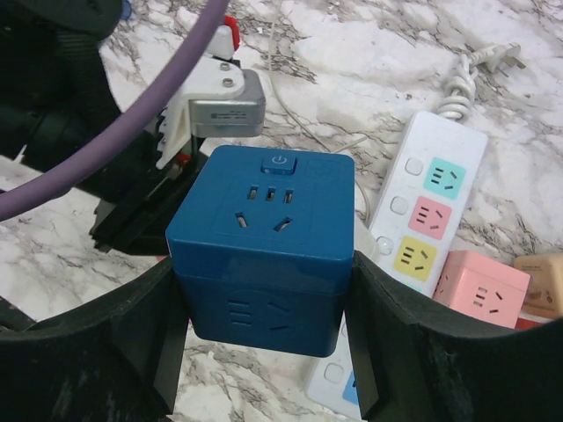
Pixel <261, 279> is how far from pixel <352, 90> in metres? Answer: 0.325
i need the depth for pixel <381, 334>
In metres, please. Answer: 0.088
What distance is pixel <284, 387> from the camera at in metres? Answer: 0.339
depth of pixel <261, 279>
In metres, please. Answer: 0.109
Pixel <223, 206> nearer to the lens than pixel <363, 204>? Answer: yep
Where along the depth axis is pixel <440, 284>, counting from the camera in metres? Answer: 0.319
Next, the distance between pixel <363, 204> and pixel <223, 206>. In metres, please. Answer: 0.268
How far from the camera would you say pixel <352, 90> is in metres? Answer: 0.382
